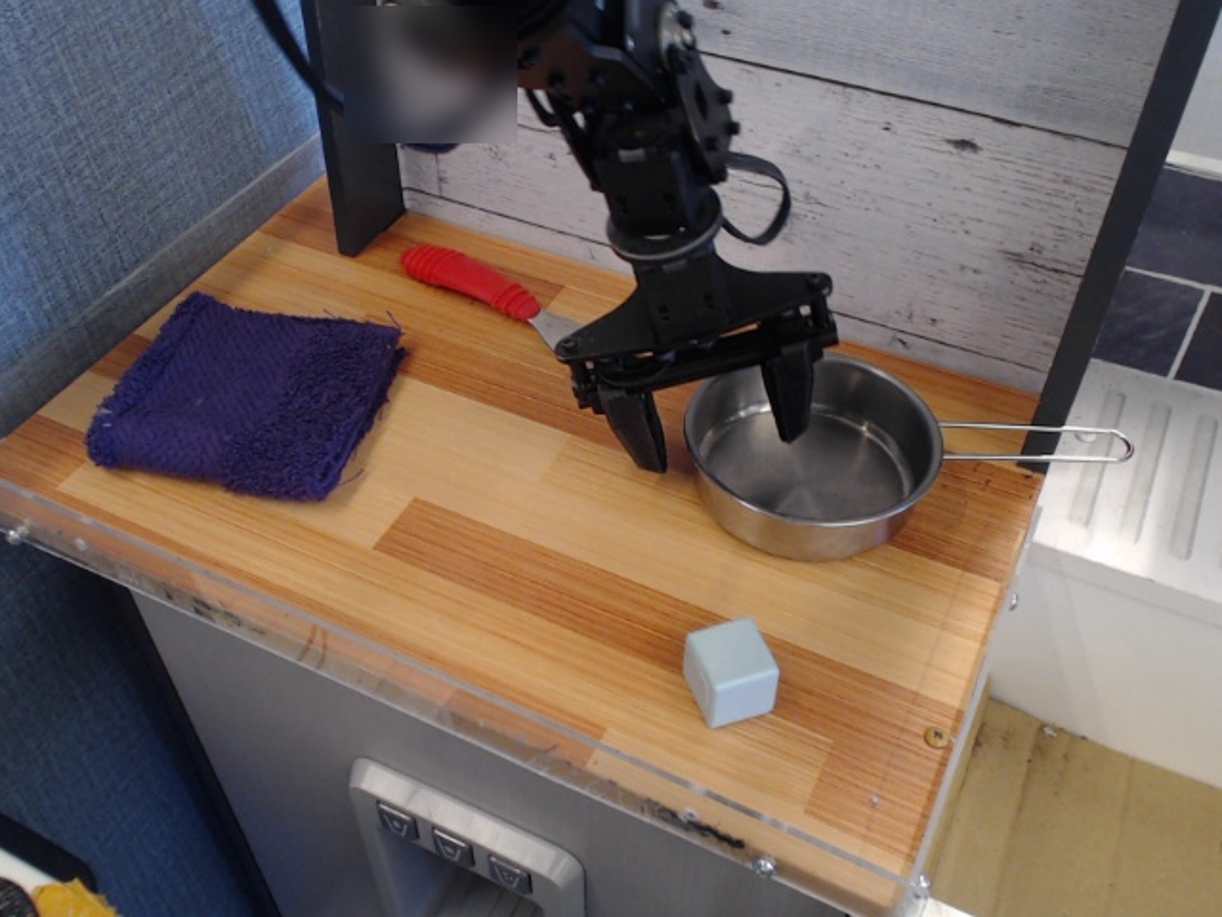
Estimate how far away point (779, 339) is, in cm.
42.6
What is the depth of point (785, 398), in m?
0.44
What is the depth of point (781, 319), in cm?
42.7
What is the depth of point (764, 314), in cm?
41.6
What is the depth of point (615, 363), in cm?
43.4
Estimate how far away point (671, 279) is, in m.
0.40
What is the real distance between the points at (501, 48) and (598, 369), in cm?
17.4
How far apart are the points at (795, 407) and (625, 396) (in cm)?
6.7
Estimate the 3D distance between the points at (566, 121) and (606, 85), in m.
0.05
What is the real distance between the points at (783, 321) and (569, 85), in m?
0.14
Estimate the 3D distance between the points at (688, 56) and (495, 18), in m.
0.09
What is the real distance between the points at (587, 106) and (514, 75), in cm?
2.8
